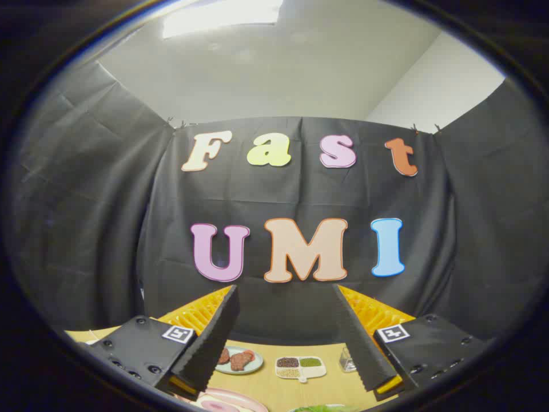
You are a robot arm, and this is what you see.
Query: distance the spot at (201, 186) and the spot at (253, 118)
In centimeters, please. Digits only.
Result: 64.4
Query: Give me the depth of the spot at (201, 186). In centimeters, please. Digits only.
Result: 92.8
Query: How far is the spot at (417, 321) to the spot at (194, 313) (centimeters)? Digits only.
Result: 12.9
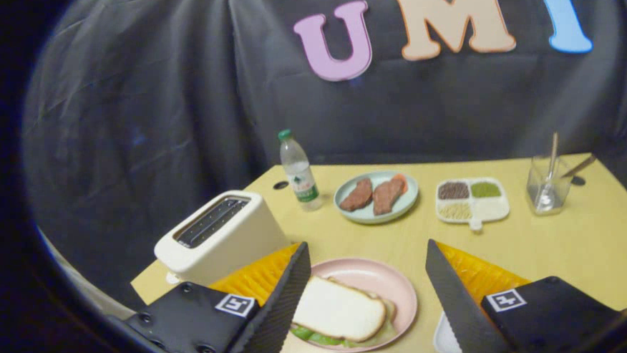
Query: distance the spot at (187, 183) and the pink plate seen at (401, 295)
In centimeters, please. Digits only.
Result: 81.1
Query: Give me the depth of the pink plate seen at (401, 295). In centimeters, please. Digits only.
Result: 29.4
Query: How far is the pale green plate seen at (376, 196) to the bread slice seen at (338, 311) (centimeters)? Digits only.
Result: 33.4
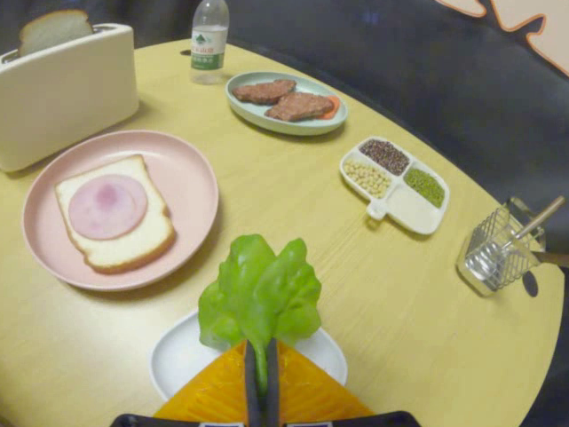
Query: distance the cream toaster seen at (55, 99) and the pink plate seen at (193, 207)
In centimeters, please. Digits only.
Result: 23.3
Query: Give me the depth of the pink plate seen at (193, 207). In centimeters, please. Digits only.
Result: 28.0
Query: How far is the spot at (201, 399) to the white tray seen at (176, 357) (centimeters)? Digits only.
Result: 13.3
